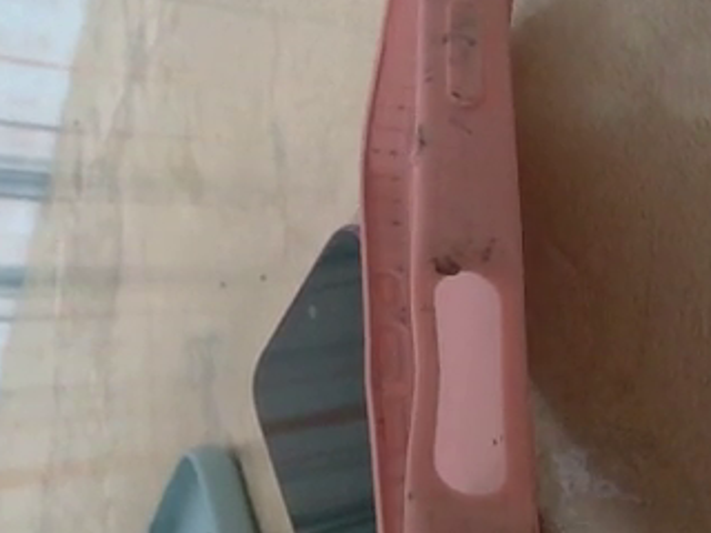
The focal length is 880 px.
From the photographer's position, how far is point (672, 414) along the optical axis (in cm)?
12.2

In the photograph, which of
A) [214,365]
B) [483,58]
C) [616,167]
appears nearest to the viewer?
[483,58]

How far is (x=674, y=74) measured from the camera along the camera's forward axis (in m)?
0.124

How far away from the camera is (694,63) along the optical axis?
0.121 m

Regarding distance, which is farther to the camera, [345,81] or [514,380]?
[345,81]

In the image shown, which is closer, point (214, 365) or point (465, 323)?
point (465, 323)

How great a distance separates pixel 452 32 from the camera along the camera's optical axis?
0.098 m

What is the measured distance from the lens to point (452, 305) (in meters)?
0.076

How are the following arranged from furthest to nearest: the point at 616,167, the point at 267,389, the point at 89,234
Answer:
the point at 89,234
the point at 267,389
the point at 616,167

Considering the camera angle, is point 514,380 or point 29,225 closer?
point 514,380

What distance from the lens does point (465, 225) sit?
81 millimetres

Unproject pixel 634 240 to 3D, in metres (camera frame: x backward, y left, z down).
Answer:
(-0.130, -0.042, -0.004)

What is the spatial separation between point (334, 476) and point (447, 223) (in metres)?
0.123

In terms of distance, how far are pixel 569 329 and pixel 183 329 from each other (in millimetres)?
187

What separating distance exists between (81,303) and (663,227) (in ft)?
1.125

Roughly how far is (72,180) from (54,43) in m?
0.061

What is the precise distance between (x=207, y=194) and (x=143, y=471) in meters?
0.122

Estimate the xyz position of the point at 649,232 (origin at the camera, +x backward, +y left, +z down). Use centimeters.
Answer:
(-12.7, -4.4, -0.5)

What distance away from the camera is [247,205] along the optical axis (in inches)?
10.07

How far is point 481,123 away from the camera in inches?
3.50

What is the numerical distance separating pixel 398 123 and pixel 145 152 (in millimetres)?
184

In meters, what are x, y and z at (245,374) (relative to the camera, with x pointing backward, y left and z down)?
(-0.257, 0.031, 0.031)

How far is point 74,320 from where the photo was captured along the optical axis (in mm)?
431
